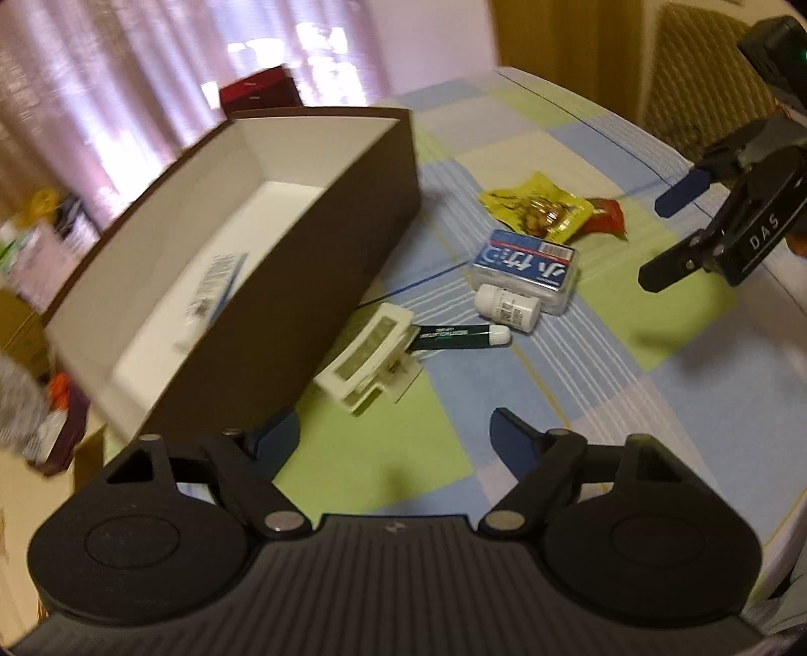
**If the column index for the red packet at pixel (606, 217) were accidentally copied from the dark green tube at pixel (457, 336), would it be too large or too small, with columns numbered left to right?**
too small

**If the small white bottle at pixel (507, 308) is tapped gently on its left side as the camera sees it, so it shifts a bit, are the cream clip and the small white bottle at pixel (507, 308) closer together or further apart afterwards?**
further apart

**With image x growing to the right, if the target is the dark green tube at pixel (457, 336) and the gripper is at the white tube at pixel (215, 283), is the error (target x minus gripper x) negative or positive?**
positive

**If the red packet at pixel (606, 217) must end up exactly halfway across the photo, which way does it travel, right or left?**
left

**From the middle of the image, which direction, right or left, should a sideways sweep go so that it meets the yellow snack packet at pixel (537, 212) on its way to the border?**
right

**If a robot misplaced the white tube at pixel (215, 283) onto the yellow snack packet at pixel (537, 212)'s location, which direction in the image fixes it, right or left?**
left

